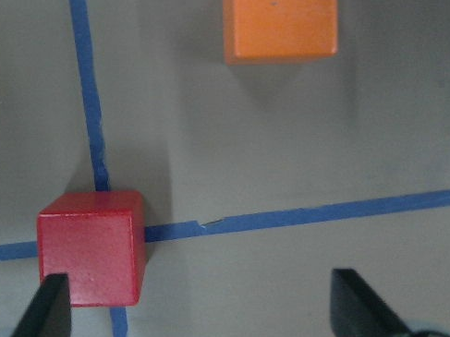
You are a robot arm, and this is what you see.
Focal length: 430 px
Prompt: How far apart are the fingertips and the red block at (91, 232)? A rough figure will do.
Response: That's about 7 centimetres.

